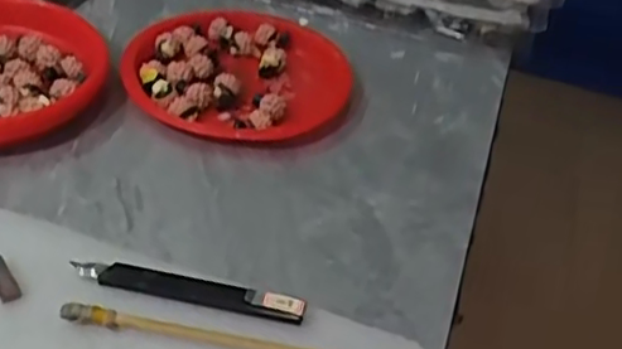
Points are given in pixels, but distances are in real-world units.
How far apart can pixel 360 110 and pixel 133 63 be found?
0.636 feet

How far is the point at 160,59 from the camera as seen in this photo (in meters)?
0.637

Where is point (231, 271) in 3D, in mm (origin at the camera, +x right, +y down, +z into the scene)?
(-50, 61, 479)

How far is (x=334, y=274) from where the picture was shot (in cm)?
48.9

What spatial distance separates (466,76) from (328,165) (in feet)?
0.787

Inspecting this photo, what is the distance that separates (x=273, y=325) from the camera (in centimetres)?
43.6

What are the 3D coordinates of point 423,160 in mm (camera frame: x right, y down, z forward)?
(85, -11, 582)

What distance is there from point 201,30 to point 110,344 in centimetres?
35.4

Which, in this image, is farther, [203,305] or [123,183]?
[123,183]

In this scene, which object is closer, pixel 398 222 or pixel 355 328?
pixel 355 328

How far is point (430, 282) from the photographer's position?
1.609 ft

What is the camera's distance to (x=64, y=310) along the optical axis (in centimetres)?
42.7

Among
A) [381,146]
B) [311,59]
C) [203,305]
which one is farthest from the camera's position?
[311,59]

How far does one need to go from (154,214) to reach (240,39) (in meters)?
0.223

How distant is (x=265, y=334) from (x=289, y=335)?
1.4 centimetres

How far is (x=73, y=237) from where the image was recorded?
0.482m

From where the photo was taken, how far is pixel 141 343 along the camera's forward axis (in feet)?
1.385

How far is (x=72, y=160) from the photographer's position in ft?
1.803

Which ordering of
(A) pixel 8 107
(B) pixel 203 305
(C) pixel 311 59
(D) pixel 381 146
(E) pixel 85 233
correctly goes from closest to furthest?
(B) pixel 203 305
(E) pixel 85 233
(A) pixel 8 107
(D) pixel 381 146
(C) pixel 311 59

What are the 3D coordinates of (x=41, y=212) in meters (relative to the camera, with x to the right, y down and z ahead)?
(-0.180, 0.025, 0.501)

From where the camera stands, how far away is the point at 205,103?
0.597m

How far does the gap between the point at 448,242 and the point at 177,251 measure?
7.18 inches
